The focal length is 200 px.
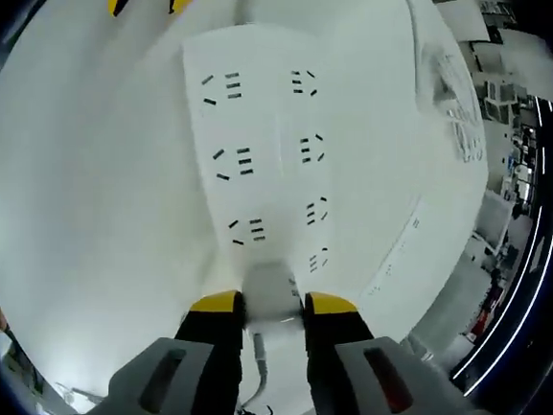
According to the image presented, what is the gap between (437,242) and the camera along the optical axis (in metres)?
0.349

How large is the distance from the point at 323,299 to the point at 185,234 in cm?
11.0

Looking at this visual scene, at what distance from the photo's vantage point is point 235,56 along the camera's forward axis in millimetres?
97

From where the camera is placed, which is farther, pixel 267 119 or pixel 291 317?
pixel 267 119

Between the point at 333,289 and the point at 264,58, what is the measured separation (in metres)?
0.252

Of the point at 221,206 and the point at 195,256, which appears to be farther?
the point at 195,256

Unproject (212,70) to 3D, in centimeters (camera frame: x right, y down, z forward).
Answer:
(-3.8, -8.1, 9.5)

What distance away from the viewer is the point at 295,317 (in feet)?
0.324

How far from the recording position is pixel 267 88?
0.112 m

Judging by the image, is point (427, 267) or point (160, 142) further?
point (427, 267)

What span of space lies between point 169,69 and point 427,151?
1.066 feet

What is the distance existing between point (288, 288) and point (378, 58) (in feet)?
0.774

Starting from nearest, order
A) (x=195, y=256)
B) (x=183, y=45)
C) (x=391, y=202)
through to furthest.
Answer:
1. (x=183, y=45)
2. (x=195, y=256)
3. (x=391, y=202)

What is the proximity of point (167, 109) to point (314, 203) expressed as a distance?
5.01 inches

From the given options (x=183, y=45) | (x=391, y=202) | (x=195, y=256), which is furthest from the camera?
(x=391, y=202)

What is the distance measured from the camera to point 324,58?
135 mm

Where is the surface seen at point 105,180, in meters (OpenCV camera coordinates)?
(-0.122, -0.019, 0.106)

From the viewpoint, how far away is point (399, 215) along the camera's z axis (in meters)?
0.242

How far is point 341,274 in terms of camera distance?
0.755 ft

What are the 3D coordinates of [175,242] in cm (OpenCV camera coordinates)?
(-7.9, 2.8, 14.4)

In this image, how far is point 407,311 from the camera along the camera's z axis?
1.417 feet

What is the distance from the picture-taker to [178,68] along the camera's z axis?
0.335ft

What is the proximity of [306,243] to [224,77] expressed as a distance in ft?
0.444
